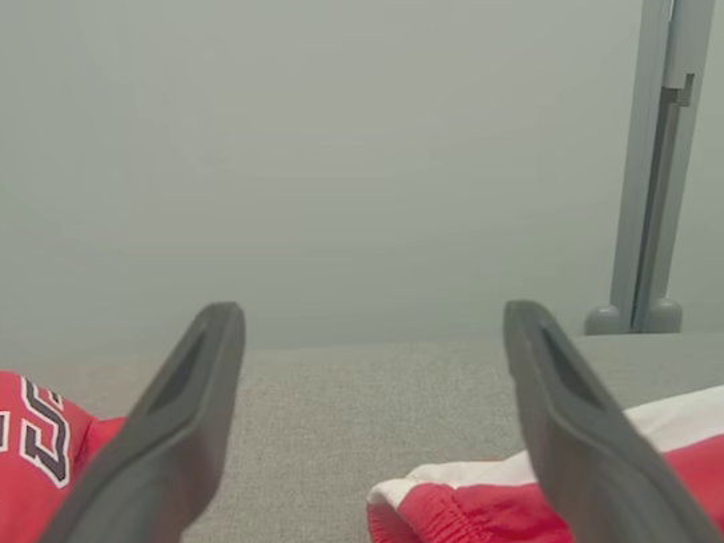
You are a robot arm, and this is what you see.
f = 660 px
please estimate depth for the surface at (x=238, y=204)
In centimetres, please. The surface at (x=238, y=204) appears at a camera distance of 72.8 cm.
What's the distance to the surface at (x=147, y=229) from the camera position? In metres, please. From the lens, the surface at (x=147, y=229) is about 0.738 m away.
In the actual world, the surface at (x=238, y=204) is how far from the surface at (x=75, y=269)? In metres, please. The straight-line distance between the surface at (x=238, y=204) and the surface at (x=75, y=269) is 0.200 m.
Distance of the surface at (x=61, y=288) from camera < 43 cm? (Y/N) N
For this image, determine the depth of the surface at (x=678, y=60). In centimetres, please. Looking through the camera, the surface at (x=678, y=60) is about 67.4 cm away.
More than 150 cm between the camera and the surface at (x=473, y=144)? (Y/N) N
